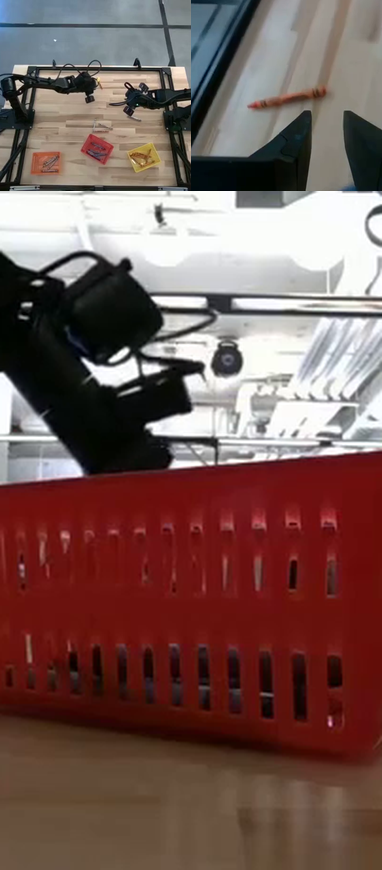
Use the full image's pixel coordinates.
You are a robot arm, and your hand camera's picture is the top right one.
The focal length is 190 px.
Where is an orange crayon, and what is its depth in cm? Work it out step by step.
Position in the image: (287, 98)
Endpoints: (247, 106), (326, 90)
Size in the image = √((326 - 247)² + (106 - 90)²) = 81 px
Real size ≈ 9.3 cm
Depth = focal length · real size / size in the image = 190 · 9.3 / 81 = 21.8 cm
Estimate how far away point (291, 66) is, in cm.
23.1
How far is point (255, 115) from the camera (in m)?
0.217
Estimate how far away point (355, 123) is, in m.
0.086
